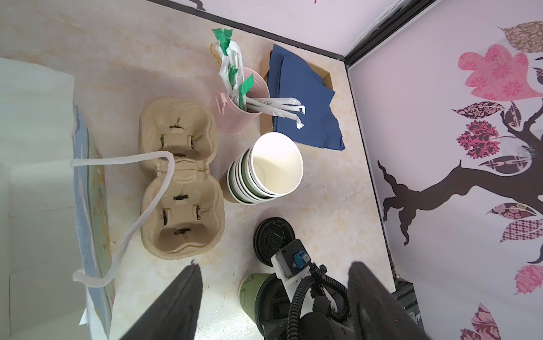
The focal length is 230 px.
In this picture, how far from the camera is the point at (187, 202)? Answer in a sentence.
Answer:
The distance from the camera to the point at (187, 202) comes out to 361 mm.
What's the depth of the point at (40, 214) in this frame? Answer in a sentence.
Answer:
Measured from the camera, the point at (40, 214) is 346 mm away.
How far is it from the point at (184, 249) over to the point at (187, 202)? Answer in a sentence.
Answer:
From the point at (184, 249) to the point at (187, 202) it is 73 mm.
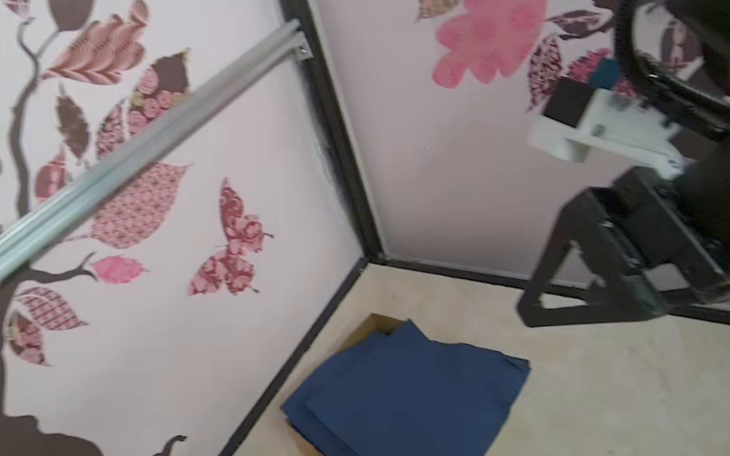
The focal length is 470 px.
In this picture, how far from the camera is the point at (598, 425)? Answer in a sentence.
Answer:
The distance from the camera to the point at (598, 425) comes out to 595 mm.
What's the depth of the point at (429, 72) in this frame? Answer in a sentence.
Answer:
Measured from the camera, the point at (429, 72) is 732 mm away.
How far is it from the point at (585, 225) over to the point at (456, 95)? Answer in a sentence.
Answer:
From the point at (585, 225) to the point at (456, 95) it is 487 mm.
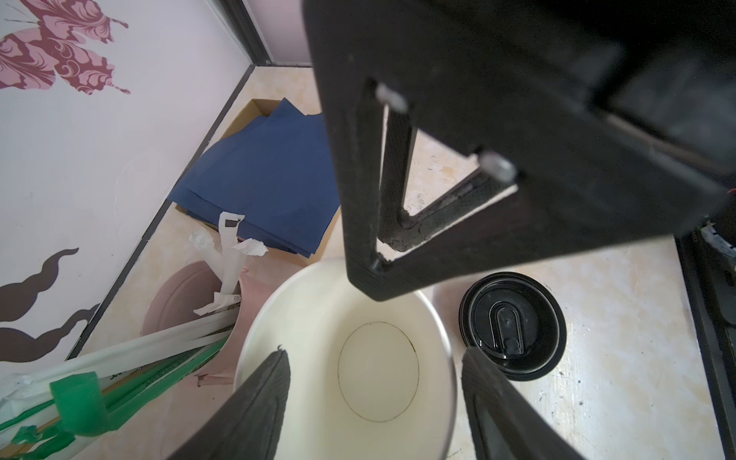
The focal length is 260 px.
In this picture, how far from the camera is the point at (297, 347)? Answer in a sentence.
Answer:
The distance from the camera to the point at (297, 347) comes out to 139 mm.
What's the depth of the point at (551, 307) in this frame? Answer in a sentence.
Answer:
Measured from the camera, the point at (551, 307) is 243 mm away.
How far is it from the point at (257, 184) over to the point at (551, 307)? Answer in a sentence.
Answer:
From the point at (257, 184) to the point at (551, 307) it is 355 mm.
